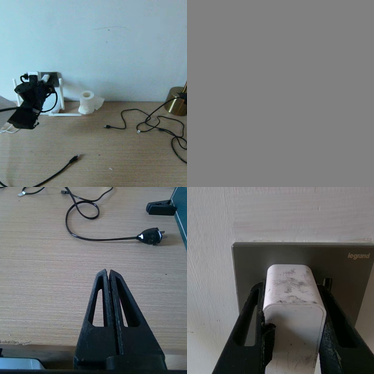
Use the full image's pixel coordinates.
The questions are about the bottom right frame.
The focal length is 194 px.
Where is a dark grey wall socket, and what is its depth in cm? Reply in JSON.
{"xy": [349, 273], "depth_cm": 12.3}
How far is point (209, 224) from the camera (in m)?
0.116
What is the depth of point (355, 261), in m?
0.119
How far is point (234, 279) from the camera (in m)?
0.135
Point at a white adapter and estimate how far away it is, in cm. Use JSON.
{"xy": [291, 318], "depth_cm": 9.2}
